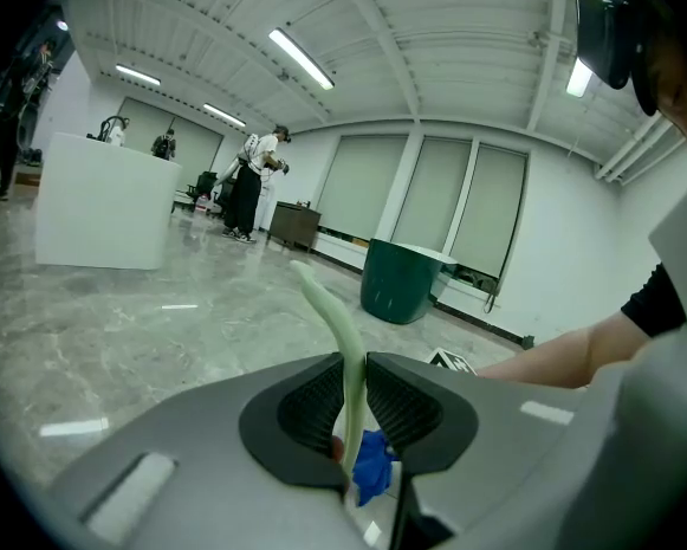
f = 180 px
In this picture, how far from the camera is the point at (x=336, y=125), in centimeters?
302.9
When you look at this picture and think about how far things are from the camera, which would you say is nearer, the point at (x=280, y=117) or the point at (x=406, y=321)?
point at (x=406, y=321)
Report the depth value at the point at (x=407, y=260). [centimeters]
100.8
Which is farther away in this picture, the point at (x=235, y=373) or the point at (x=195, y=200)?
point at (x=195, y=200)
Depth of the point at (x=404, y=263) from the viewer, in centimeters?
101.7
Give an estimate of the distance between the point at (x=404, y=263) and the point at (x=280, y=117). [centimeters]
467.6
